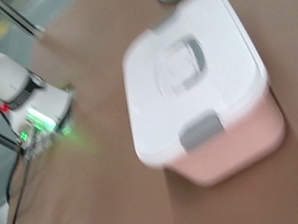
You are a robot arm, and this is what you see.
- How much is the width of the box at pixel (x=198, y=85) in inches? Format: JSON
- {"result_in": 9.2}
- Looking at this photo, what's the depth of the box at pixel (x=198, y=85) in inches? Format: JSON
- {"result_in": 23.4}
